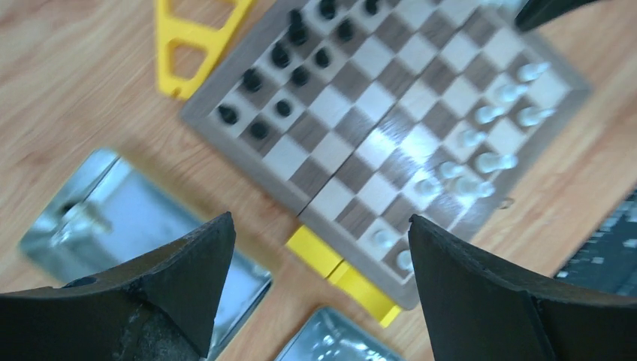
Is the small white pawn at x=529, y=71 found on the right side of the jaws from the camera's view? yes
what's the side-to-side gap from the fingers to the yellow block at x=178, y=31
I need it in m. 0.135 to the left
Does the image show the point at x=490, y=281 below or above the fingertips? below
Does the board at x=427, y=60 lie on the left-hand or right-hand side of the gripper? right
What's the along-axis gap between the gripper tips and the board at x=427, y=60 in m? 0.202
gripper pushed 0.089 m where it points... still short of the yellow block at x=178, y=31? yes
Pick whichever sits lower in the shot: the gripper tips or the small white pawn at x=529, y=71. the gripper tips
